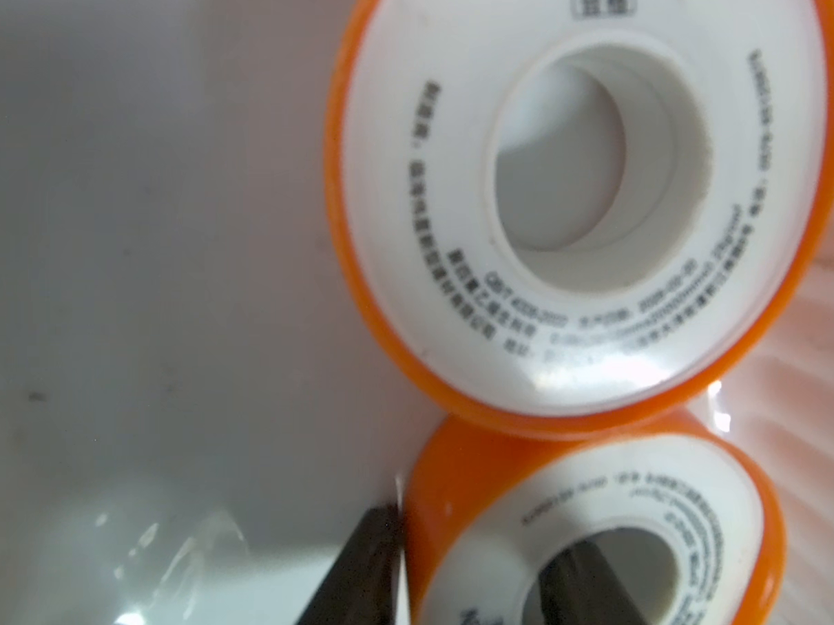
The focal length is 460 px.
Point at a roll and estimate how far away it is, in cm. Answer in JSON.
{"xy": [699, 573], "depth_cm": 8.2}
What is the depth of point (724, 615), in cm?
8.8
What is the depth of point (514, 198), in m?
0.077
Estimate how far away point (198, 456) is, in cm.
7.6
